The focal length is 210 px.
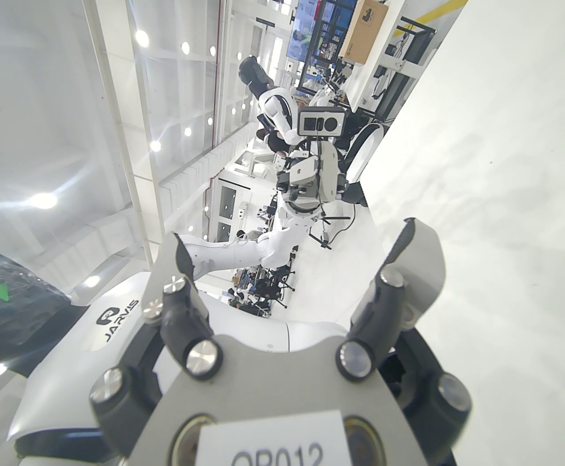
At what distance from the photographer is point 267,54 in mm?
5027

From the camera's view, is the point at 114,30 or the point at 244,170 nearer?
the point at 114,30

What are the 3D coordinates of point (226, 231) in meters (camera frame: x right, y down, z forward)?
(-1.763, 0.316, 5.911)

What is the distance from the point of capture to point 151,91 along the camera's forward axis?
3.814 m

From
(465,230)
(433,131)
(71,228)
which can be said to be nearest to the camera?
(465,230)

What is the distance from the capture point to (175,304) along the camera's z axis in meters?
0.072

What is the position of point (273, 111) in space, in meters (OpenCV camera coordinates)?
(-0.092, -0.810, 1.474)

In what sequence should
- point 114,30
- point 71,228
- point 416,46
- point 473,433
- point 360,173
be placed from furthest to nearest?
point 71,228 > point 114,30 > point 416,46 > point 360,173 > point 473,433

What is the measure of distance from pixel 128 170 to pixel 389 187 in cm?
517.4

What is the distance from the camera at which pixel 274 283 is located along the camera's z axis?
13.953ft

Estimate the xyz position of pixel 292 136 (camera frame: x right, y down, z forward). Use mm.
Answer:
(50, -624, 1464)

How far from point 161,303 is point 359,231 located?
7.190ft

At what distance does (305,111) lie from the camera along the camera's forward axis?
27.2 centimetres

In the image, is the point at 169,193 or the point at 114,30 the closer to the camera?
the point at 114,30

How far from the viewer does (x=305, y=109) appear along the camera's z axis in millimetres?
273

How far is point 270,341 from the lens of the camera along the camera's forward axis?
419mm

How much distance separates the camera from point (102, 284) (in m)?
4.663

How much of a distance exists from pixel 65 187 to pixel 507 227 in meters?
5.047

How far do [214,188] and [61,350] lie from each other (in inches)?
225.44

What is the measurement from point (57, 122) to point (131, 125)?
97.6 centimetres

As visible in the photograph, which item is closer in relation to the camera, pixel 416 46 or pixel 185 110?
pixel 416 46

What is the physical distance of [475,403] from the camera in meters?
0.171

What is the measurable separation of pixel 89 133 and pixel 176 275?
15.579 ft
